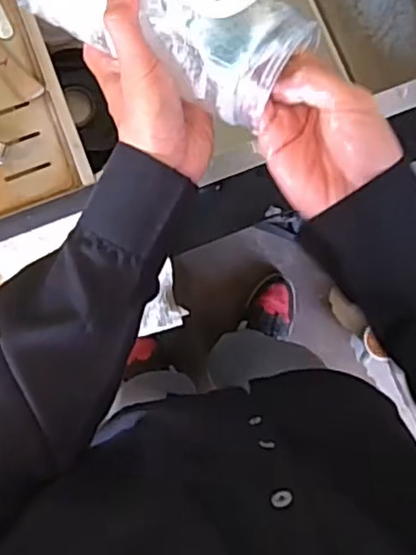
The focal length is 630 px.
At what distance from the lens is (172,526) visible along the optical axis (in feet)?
1.171

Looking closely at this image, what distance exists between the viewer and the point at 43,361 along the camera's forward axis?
382mm

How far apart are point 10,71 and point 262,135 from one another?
33.0 cm

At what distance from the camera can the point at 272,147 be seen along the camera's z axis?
15.63 inches

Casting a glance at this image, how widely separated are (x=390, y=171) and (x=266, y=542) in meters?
0.212

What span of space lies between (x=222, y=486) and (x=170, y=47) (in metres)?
0.272

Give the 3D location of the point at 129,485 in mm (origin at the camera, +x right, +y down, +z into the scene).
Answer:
(-48, 117, 396)

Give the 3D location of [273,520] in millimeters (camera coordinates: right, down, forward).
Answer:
(33, 125, 375)

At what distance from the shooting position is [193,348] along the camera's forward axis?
4.926ft

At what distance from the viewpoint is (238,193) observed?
0.593m

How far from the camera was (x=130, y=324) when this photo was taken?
412mm

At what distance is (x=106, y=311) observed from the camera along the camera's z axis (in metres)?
0.395

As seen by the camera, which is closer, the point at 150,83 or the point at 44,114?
the point at 150,83

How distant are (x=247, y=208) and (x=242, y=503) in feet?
0.920

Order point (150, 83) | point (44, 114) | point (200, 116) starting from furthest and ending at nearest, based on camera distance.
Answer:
point (44, 114)
point (200, 116)
point (150, 83)

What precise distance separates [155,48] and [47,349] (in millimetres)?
201

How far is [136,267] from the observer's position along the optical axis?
0.403m

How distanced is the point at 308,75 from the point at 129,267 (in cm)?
16.4

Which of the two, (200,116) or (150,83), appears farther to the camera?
(200,116)

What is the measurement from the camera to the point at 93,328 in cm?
39.0

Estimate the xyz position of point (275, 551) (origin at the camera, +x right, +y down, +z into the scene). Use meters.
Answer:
(0.031, 0.129, 0.346)

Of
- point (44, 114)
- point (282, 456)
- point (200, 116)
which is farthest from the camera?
point (44, 114)
